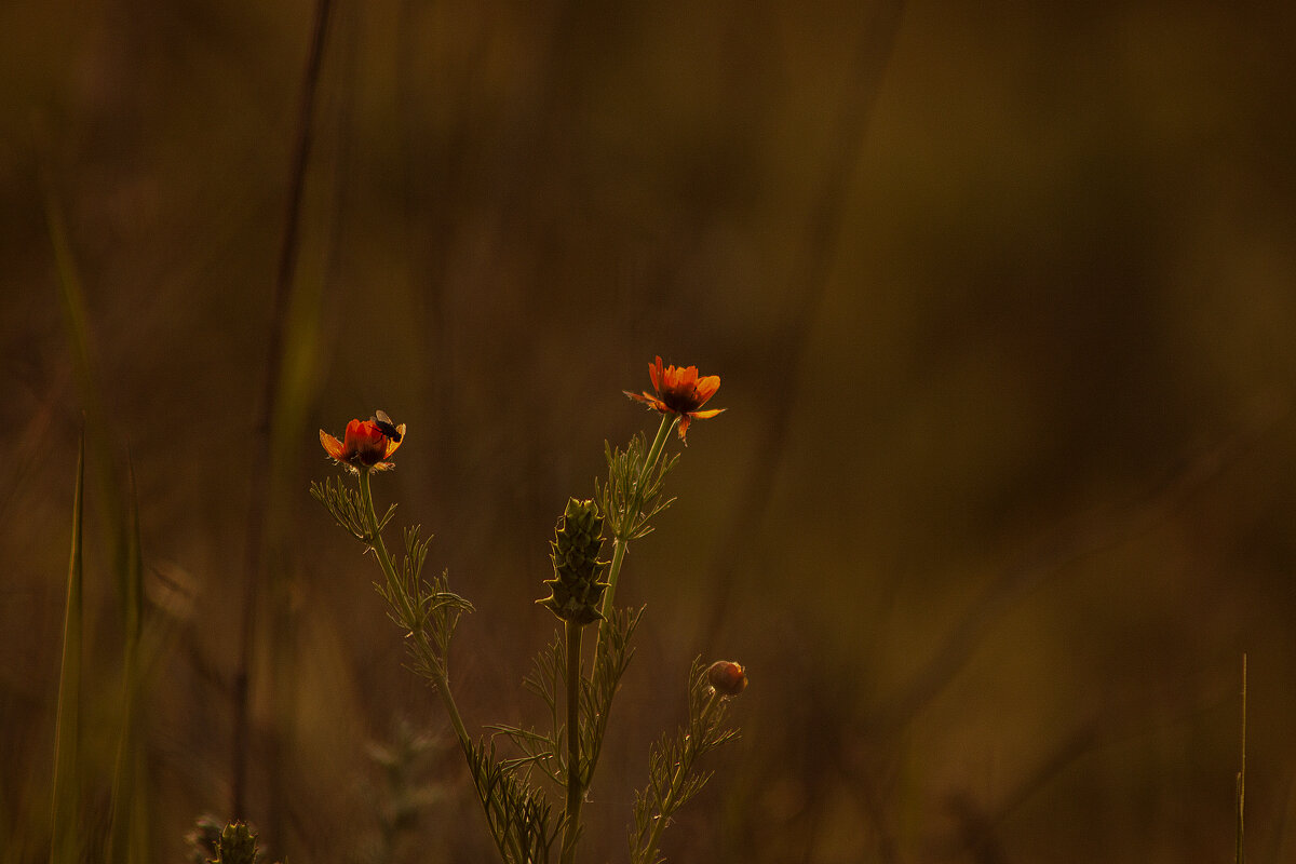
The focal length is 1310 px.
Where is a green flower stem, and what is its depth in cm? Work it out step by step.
Position in the image: (409, 609)
Edge pixels: (361, 472), (467, 754)
Size in pixels = sqrt((467 - 361)^2 + (754 - 472)^2) = 301 px
Real size: about 7.5 cm
Distance = focal length * real size / size in pixels = 1310 * 7.5 / 301 = 32.6 cm
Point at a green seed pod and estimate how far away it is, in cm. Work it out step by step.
Position in the image: (577, 565)
Edge pixels: (572, 622), (581, 501)
Size in pixels = sqrt((581 - 572)^2 + (622 - 501)^2) = 121 px
Real size: about 2.8 cm
Distance = focal length * real size / size in pixels = 1310 * 2.8 / 121 = 30.3 cm
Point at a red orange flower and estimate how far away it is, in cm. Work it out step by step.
Position in the image: (679, 394)
Edge pixels: (623, 390), (724, 409)
Size in pixels = sqrt((724 - 623)^2 + (409 - 390)^2) = 103 px
Real size: about 2.5 cm
Distance = focal length * real size / size in pixels = 1310 * 2.5 / 103 = 31.8 cm
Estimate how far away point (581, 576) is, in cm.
30.8
